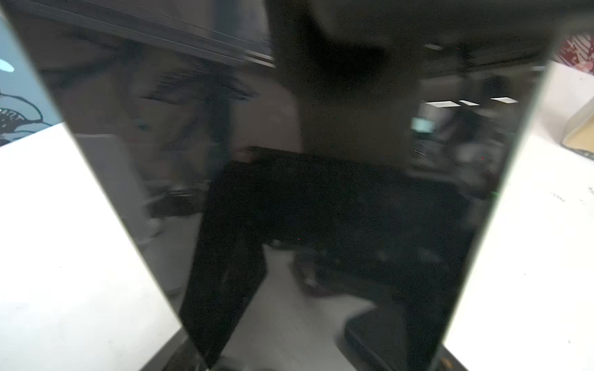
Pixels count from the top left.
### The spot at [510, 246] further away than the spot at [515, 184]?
Nope

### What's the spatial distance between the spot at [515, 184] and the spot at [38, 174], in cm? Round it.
42 centimetres

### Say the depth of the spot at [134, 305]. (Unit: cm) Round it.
15 centimetres

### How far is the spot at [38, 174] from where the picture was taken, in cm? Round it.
22 centimetres

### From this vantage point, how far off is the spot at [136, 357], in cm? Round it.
13 centimetres

